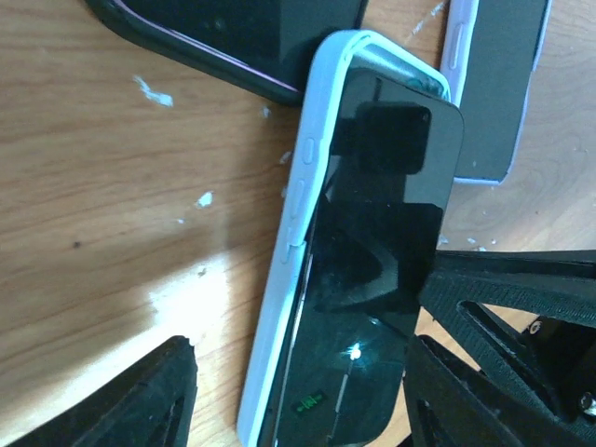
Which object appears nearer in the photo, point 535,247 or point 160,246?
point 160,246

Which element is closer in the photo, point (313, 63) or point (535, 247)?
point (313, 63)

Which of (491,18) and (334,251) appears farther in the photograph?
(491,18)

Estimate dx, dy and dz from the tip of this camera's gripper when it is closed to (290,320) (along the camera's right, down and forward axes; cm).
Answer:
(-0.3, -0.5, 1.8)

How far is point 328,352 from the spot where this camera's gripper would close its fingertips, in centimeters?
3.5

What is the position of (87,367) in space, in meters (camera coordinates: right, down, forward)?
(-0.056, 0.039, 0.098)

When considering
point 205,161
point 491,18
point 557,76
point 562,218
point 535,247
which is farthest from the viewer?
point 562,218

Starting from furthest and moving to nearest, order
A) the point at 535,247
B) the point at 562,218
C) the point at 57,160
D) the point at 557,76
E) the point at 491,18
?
the point at 562,218 > the point at 535,247 > the point at 557,76 > the point at 491,18 > the point at 57,160

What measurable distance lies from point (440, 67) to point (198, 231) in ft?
0.408

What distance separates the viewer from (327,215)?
4.29 inches

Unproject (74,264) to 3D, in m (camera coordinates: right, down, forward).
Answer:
(-0.055, 0.010, 0.090)

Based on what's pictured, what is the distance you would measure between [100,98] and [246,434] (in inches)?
4.51

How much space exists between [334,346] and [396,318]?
0.107ft

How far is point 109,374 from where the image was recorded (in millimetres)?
102

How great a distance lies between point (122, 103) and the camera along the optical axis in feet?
0.290

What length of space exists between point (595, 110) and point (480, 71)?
225 mm

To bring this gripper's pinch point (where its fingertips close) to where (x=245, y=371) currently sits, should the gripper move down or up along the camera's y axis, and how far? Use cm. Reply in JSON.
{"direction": "down", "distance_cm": 1.9}

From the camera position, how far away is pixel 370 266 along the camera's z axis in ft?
0.418

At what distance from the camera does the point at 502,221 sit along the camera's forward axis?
24.0cm

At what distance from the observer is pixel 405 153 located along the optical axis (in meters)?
0.123

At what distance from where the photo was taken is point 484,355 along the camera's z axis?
137 millimetres

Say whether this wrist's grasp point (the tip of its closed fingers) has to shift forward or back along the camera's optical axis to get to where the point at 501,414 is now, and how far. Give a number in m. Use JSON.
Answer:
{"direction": "back", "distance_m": 0.039}

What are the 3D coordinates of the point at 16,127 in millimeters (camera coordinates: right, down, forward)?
(-60, -21, 77)

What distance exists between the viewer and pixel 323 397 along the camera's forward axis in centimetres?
13.2

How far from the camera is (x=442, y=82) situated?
13.7 cm

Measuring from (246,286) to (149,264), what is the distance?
34 millimetres

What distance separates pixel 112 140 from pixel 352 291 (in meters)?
0.086
